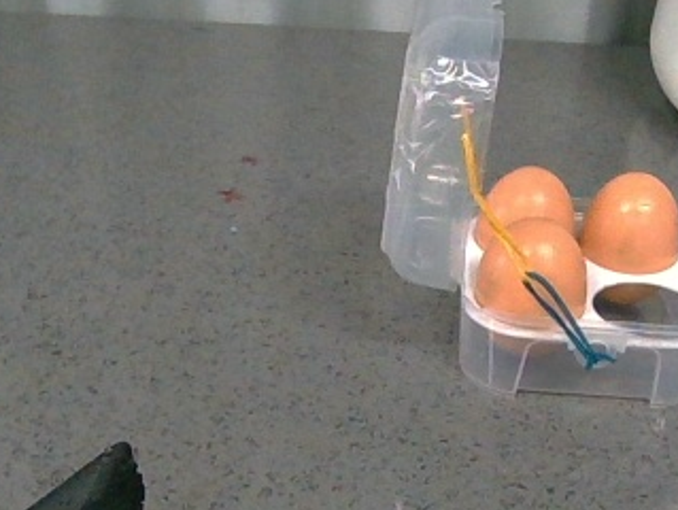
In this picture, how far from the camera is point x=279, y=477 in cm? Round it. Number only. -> 29
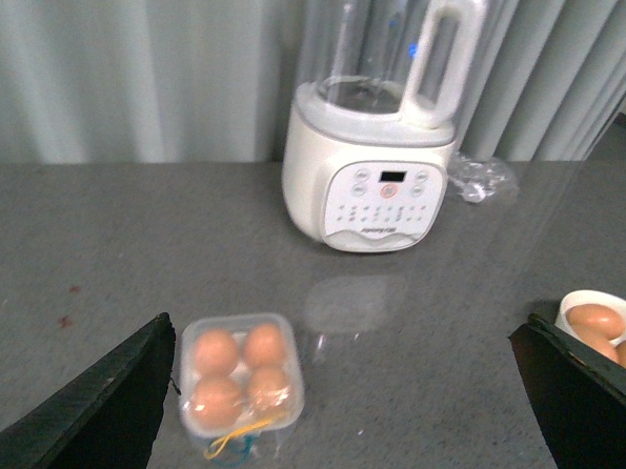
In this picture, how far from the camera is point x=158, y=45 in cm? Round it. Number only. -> 60
